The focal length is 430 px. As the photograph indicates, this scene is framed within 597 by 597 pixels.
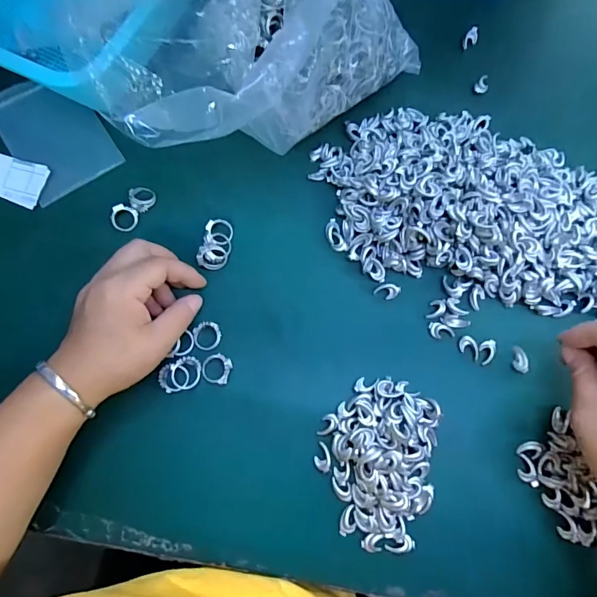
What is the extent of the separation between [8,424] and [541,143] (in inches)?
18.50

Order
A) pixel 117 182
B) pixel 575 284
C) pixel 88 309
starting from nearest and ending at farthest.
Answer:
pixel 88 309 < pixel 575 284 < pixel 117 182

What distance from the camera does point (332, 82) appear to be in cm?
34.3

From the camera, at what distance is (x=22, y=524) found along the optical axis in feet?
0.893

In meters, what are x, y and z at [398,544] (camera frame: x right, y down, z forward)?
(0.070, 0.171, 0.296)

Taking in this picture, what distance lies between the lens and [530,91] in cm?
40.2

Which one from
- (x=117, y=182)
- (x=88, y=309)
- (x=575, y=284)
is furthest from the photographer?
(x=117, y=182)

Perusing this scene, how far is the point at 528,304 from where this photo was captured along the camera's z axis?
338mm

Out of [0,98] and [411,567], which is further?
[0,98]

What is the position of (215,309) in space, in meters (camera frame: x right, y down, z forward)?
(-0.067, 0.009, 0.343)

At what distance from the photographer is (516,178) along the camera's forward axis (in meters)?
0.343

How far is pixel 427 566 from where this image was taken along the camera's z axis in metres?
0.296

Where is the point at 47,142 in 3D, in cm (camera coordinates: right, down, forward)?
(-21.7, -13.4, 36.9)

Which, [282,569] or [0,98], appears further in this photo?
[0,98]

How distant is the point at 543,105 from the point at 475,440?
31.2 cm

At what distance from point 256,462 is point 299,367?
77mm

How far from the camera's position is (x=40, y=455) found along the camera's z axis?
27.8cm

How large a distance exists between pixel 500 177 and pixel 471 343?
0.135 m

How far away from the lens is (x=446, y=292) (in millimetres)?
344

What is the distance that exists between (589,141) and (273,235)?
298 mm

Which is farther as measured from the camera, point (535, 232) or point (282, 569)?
point (535, 232)

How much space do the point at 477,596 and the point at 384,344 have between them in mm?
183

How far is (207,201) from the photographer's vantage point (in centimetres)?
37.1
